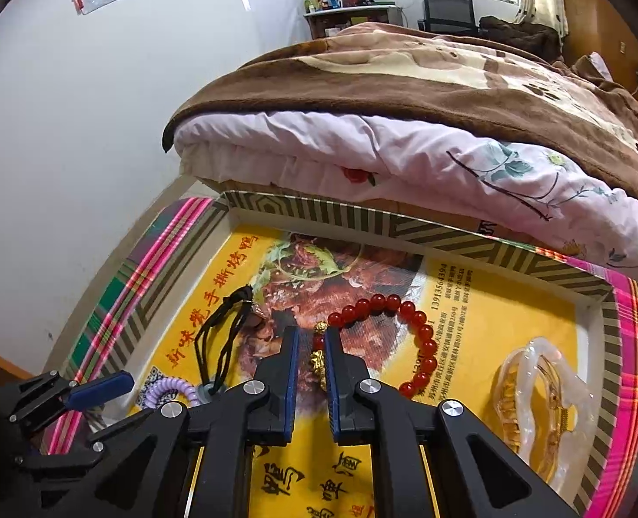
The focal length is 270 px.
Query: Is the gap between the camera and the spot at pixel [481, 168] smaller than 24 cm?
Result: nope
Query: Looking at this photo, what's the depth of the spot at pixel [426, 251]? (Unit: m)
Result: 0.173 m
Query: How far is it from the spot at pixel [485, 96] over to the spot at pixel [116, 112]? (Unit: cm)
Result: 136.7 cm
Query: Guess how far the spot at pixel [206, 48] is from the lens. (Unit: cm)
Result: 105.8 cm
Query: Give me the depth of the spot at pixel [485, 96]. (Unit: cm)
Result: 43.1 cm
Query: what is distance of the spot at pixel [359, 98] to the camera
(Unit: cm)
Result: 45.6 cm
